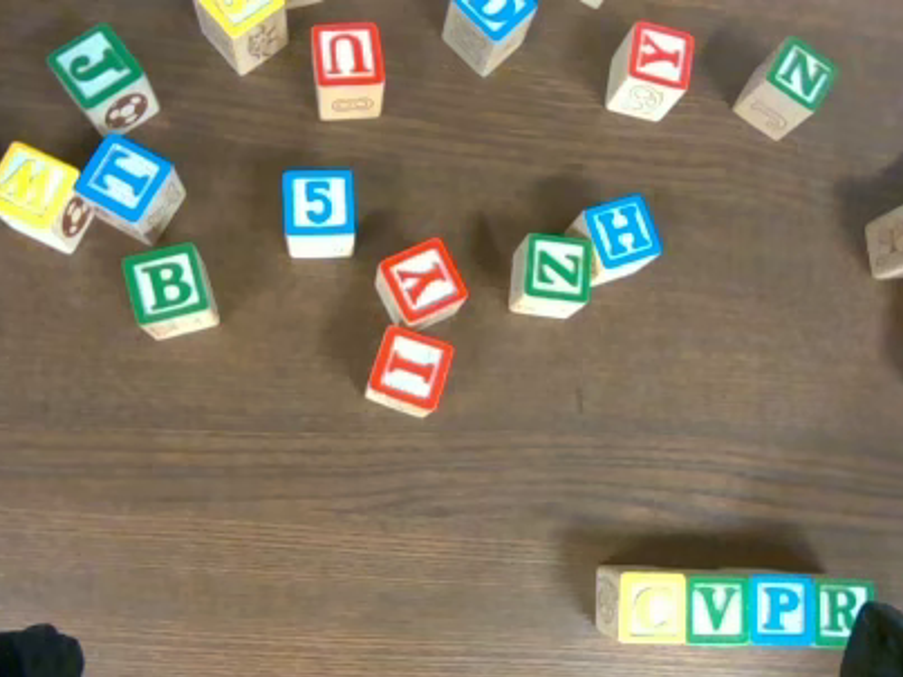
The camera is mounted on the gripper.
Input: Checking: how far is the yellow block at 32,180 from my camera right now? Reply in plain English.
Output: The yellow block at 32,180 sits about 11.8in away.
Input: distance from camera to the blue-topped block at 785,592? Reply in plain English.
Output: Somewhere near 12.7in.
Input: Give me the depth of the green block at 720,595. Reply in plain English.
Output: 12.6in or so.
